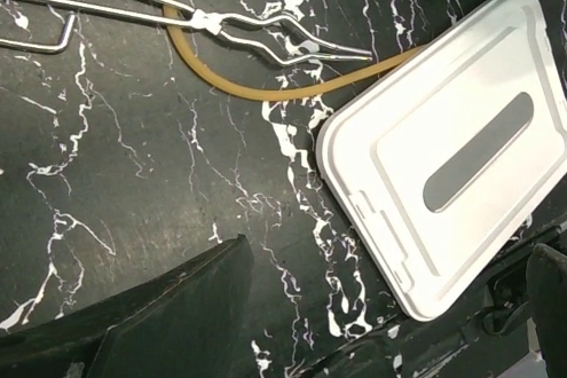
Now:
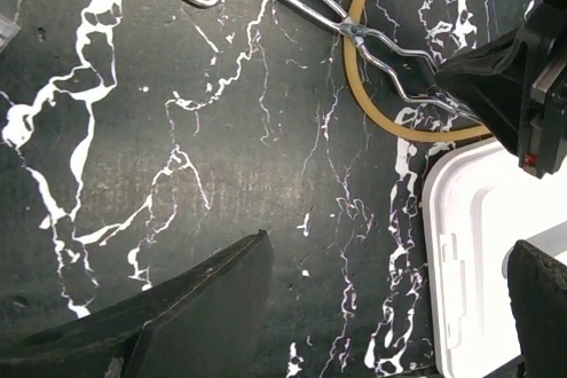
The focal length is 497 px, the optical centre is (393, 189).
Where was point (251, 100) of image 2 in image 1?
[110, 144]
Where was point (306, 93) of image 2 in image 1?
[162, 117]
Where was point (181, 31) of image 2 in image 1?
[10, 107]
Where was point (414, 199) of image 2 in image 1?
[313, 174]
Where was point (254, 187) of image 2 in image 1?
[150, 219]
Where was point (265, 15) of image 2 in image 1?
[87, 63]
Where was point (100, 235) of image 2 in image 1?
[18, 315]
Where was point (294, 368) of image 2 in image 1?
[264, 362]
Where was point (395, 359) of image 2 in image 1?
[360, 319]
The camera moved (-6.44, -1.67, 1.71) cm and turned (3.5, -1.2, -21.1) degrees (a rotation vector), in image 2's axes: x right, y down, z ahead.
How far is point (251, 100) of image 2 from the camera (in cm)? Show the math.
In image 1: (110, 144)
Lens distortion: small
With the camera's turn undone = (110, 144) rotated by (-3.5, 1.2, 21.1) degrees = (155, 79)
Shift in x = 155 − 251 = -96 px
Pixels from centre = 155 − 393 = -238 px
Depth = (focal length × move right − pixels from centre × move ahead) ÷ shift = (497 × (-6.44) − (-238) × 1.71) ÷ (-96) = (-3200.68 − (-406.98)) ÷ (-96) = -2793.7 ÷ (-96) = 29.1 cm
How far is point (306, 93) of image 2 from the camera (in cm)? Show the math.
In image 1: (162, 117)
Lens distortion: small
With the camera's turn undone = (162, 117) rotated by (-3.5, 1.2, 21.1) degrees = (212, 73)
Shift in x = 212 − 306 = -94 px
Pixels from centre = 212 − 393 = -181 px
Depth = (focal length × move right − pixels from centre × move ahead) ÷ shift = (497 × (-6.44) − (-181) × 1.71) ÷ (-94) = (-3200.68 − (-309.51)) ÷ (-94) = -2891.17 ÷ (-94) = 30.8 cm
